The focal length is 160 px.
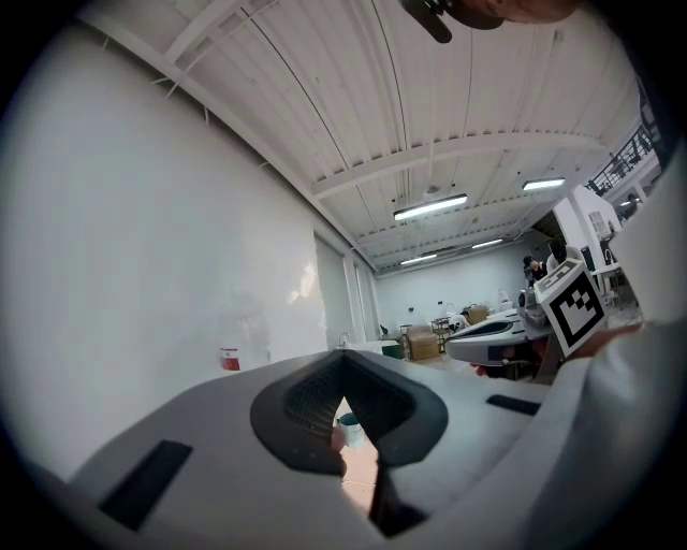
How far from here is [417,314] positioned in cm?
459.7

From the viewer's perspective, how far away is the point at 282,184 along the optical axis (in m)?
1.632

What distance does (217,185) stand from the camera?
2.776ft

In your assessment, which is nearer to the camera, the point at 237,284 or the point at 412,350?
the point at 237,284

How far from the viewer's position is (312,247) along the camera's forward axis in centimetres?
199.2

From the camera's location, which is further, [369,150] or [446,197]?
[446,197]

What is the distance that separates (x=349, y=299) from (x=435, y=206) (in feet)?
7.790

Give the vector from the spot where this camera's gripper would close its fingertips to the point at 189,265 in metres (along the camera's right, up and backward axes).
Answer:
(-0.752, 0.083, -0.524)

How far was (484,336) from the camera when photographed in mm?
142

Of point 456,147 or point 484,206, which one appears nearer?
point 456,147

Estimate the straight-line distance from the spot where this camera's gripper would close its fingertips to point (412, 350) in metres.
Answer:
3.865

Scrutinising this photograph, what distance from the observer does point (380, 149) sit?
152.1 centimetres

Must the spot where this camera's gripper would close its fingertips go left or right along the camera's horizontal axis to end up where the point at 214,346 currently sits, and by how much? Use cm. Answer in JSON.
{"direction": "left", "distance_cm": 63.5}

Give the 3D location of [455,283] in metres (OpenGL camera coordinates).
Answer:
(3.620, -0.353, -4.436)

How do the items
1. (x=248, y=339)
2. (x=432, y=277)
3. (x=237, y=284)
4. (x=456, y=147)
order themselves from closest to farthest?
(x=248, y=339) → (x=237, y=284) → (x=456, y=147) → (x=432, y=277)

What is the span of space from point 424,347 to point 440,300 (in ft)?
6.529

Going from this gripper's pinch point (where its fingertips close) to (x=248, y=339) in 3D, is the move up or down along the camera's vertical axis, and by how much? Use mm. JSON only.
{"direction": "down", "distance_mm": 249}

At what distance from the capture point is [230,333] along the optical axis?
0.609 meters

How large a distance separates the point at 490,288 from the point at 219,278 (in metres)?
6.358

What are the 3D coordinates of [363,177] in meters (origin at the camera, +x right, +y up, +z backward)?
(0.266, 1.064, -1.673)

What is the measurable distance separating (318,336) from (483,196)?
147.83 inches

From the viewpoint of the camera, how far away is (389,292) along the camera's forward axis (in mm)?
5015

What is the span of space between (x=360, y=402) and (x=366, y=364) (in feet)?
0.087

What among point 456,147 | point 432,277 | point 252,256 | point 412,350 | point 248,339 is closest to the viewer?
point 248,339

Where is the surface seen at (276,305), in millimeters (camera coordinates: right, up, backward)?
(-482, -258, -1174)

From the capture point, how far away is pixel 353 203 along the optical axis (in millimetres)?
2439

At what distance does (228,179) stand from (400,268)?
4.595 metres
